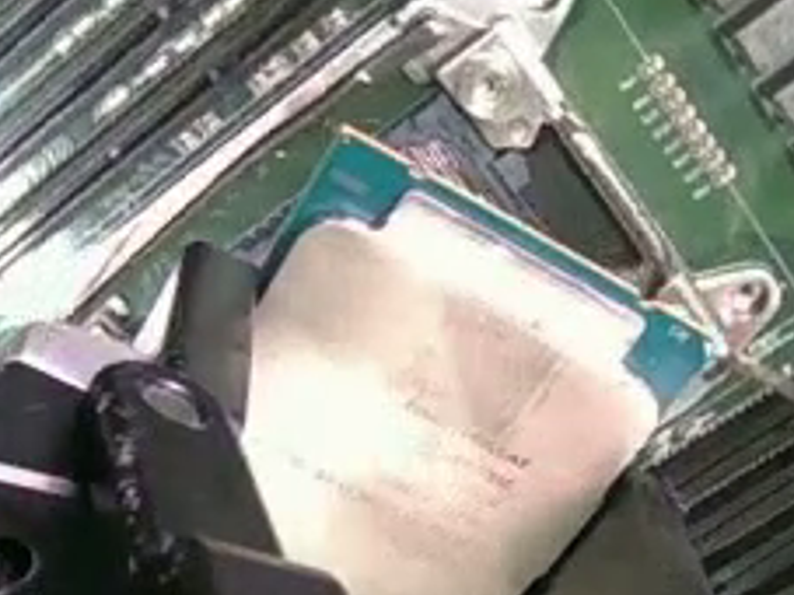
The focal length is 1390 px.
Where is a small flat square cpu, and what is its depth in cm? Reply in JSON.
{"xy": [463, 390], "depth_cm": 14.1}
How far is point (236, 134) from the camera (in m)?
0.195
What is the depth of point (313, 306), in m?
0.137
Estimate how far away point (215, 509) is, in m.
0.100
